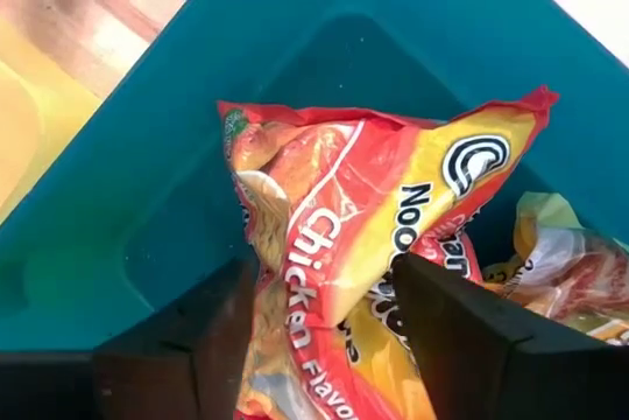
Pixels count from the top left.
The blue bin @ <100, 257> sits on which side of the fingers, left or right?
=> left
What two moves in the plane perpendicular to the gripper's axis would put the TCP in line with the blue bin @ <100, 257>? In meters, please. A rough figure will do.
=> 0.10 m left, 0.03 m down
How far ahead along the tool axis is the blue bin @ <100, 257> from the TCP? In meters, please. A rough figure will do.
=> around 0.06 m
